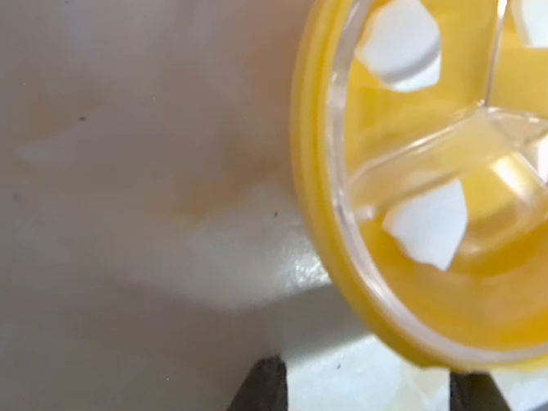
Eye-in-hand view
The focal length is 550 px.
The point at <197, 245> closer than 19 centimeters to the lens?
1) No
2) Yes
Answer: 2
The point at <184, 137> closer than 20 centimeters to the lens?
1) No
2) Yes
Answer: 2
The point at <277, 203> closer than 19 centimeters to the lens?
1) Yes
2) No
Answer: 1
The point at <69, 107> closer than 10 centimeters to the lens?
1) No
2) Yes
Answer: 2
